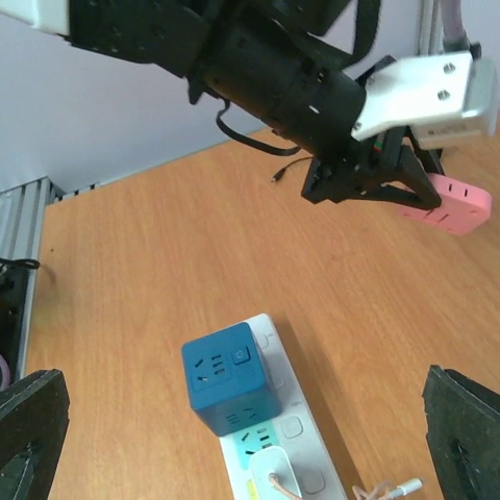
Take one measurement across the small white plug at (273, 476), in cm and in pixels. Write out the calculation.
Physical size: about 2.7 cm
Opposite edges: (254, 483), (293, 470)
Apparent size = sqrt((293 - 254)^2 + (483 - 470)^2) = 41 px
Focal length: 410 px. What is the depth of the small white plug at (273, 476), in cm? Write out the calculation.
Distance = focal length * physical size / apparent size = 410 * 2.7 / 41 = 27.0 cm
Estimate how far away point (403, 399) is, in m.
0.35
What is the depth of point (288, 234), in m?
0.51
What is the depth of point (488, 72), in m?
0.22
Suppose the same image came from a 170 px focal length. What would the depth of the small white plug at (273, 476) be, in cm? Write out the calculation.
Distance = focal length * physical size / apparent size = 170 * 2.7 / 41 = 11.2 cm
